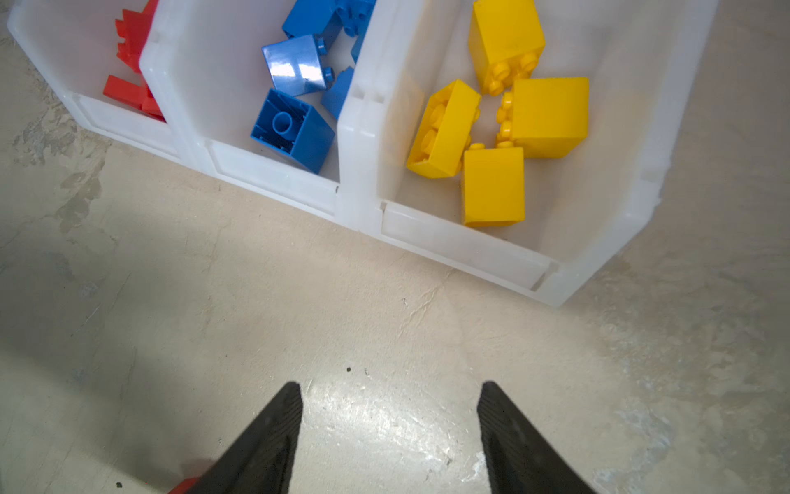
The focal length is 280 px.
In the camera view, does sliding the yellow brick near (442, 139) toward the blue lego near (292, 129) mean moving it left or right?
Left.

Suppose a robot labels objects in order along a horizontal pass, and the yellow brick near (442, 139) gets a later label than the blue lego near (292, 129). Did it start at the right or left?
Left.

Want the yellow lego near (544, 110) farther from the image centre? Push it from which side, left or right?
Left.

